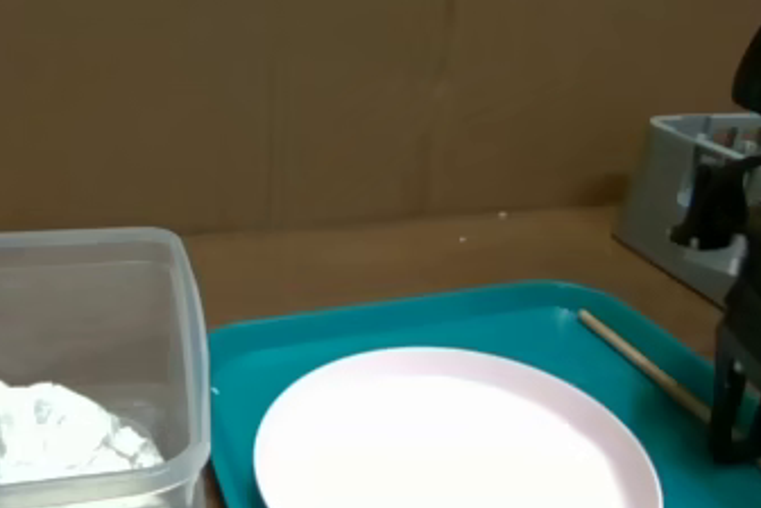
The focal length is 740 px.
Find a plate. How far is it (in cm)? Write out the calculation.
Pixel: (458, 484)
Opposite edges: (259, 488), (660, 488)
Apparent size = 660 - 259 = 401 px
Physical size: about 18.2 cm
Distance = focal length * physical size / apparent size = 740 * 18.2 / 401 = 33.6 cm
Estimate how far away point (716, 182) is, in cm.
36.4
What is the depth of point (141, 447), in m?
0.306
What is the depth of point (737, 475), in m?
0.373
